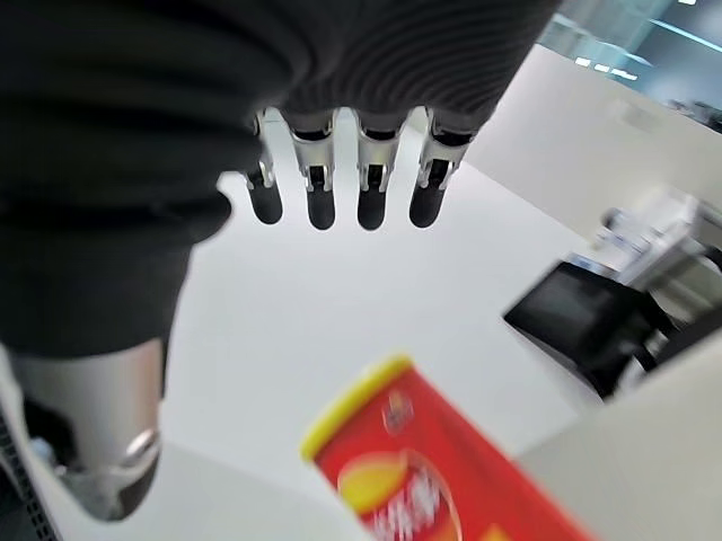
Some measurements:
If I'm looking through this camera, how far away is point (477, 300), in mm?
1448 millimeters

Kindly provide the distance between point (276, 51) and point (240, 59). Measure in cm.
0.7 centimeters

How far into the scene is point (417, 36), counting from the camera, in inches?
2.7 inches

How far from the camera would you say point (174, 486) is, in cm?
70.6 centimeters

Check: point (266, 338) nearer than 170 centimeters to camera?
yes

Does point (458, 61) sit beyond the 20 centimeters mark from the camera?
no

